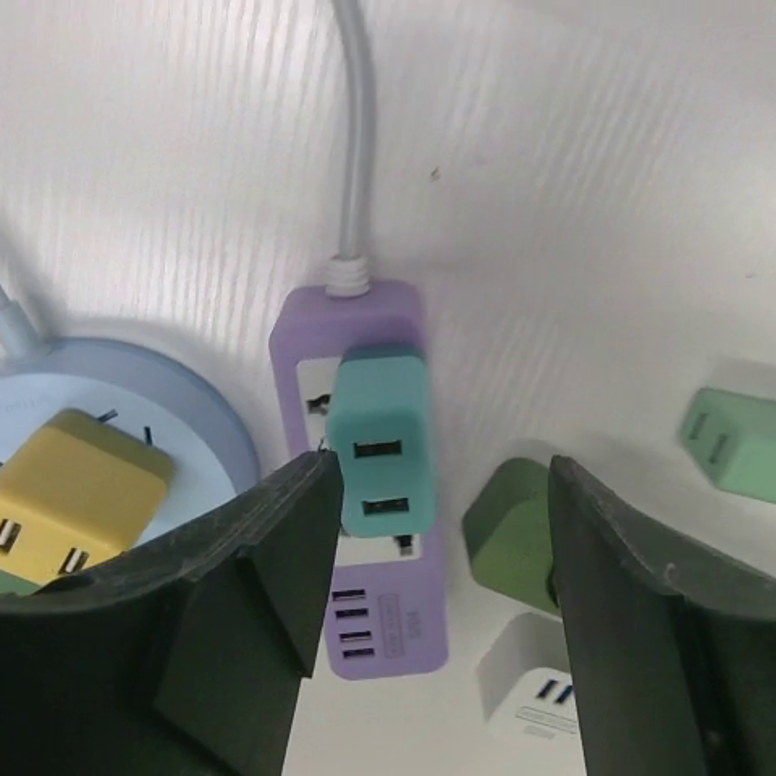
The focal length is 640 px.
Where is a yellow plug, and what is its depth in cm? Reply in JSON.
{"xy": [83, 489], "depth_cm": 17.7}
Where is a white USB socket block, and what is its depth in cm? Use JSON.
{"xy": [524, 678], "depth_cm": 27.1}
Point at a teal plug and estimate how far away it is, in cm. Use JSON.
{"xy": [754, 445], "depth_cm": 21.6}
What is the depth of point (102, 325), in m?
0.218
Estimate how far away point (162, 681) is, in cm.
6.5
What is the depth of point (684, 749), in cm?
6.2
